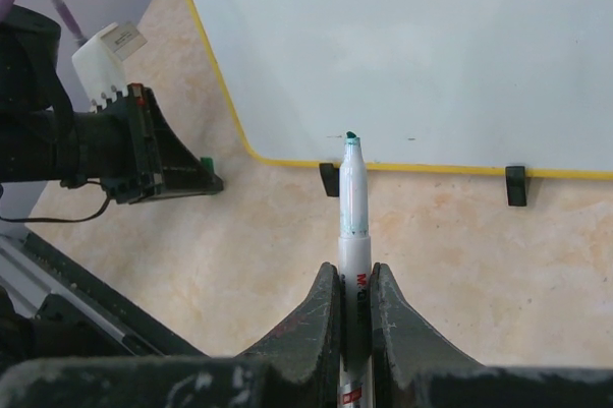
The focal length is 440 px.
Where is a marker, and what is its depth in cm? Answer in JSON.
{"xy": [355, 259], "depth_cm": 12.7}
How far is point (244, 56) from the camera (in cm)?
35.9
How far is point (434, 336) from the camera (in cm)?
9.0
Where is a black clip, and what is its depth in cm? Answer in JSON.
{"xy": [514, 172], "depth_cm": 30.7}
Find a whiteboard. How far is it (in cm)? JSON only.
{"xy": [491, 66], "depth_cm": 27.8}
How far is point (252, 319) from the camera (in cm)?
40.4
